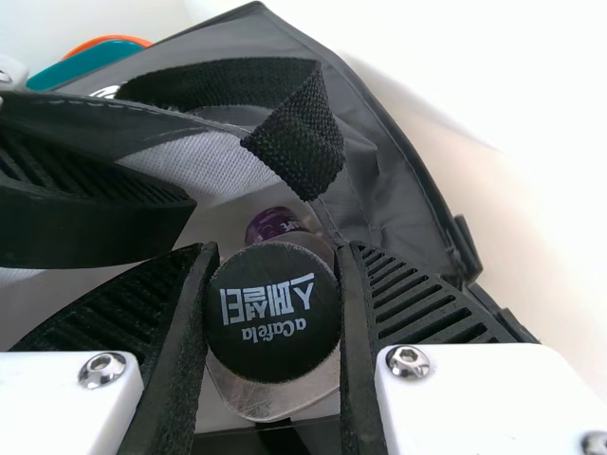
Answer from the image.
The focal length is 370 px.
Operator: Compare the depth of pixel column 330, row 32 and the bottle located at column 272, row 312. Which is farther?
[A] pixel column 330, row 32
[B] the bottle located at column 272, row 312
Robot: [A]
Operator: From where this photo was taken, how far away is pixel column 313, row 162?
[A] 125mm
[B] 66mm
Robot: [A]
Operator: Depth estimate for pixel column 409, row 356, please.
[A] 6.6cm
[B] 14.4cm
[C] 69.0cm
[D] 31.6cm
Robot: [A]
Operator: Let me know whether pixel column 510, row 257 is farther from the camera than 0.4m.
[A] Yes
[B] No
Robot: [B]
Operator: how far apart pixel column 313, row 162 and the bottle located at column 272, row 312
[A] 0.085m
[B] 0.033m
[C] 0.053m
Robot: [C]
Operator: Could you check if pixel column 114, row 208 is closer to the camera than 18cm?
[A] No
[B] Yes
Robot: [B]
